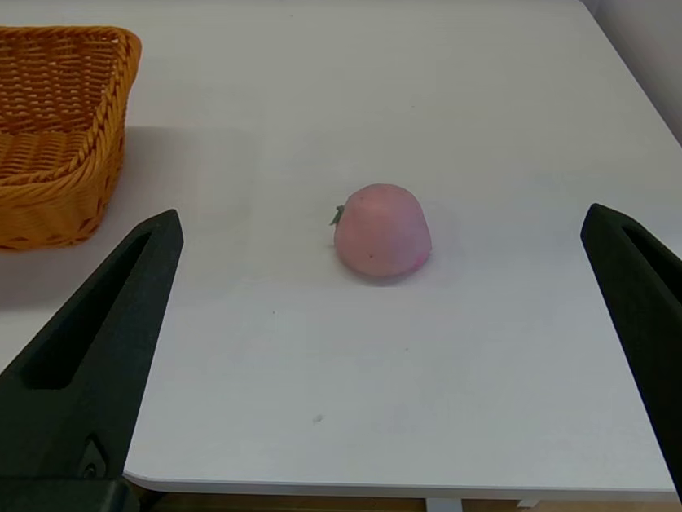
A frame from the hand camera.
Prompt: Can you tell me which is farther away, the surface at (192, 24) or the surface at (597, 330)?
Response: surface at (192, 24)

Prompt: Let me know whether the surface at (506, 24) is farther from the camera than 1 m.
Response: no

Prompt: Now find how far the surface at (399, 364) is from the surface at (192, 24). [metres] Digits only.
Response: 0.493

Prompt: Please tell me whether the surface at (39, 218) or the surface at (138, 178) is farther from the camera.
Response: surface at (138, 178)

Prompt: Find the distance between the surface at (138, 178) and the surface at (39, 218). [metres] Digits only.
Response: 0.091

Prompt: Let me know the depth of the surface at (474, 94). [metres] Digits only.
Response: 0.491

